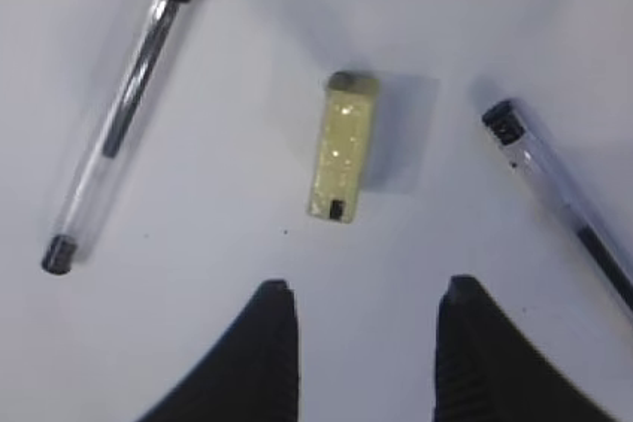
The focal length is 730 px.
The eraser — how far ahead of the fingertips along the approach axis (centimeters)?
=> Counting only the direction the gripper points, the eraser is ahead of the jaw tips by 5.4 cm.
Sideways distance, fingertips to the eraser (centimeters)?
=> The left-right offset of the eraser with respect to the end effector is 0.4 cm left.
